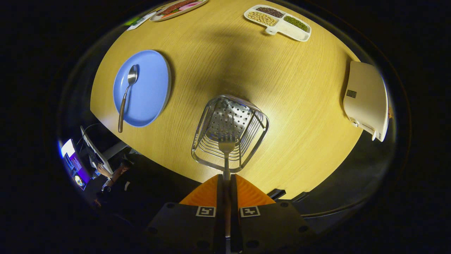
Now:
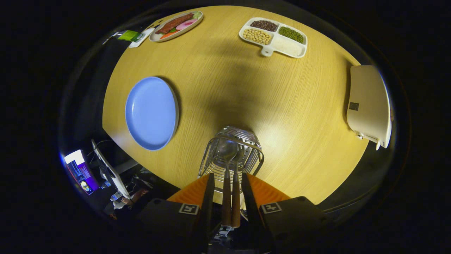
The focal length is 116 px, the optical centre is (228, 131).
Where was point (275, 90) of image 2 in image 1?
[276, 65]
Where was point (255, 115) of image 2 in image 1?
[254, 85]
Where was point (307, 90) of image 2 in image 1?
[307, 71]
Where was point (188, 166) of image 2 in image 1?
[178, 143]
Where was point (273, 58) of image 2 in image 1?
[276, 38]
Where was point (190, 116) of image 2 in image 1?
[181, 90]
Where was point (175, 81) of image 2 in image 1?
[170, 53]
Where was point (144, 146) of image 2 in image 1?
[131, 122]
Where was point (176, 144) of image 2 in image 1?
[165, 119]
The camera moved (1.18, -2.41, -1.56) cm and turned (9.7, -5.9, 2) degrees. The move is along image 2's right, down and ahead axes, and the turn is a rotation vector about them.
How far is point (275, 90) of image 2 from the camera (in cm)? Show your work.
Same point in image 1: (276, 65)
Lens distortion: too large to triangulate
Depth by eye ~ 19.9 cm
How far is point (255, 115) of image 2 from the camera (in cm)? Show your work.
Same point in image 1: (254, 85)
Lens distortion: too large to triangulate
Depth by eye ~ 21.8 cm
